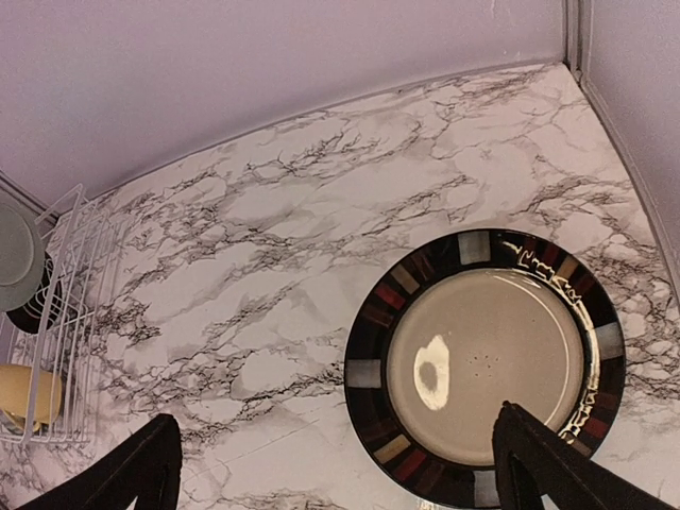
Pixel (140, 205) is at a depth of 23.2in.
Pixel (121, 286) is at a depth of 19.9in.
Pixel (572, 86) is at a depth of 14.0in.
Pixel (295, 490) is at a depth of 10.8in.
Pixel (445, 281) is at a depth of 11.8in.
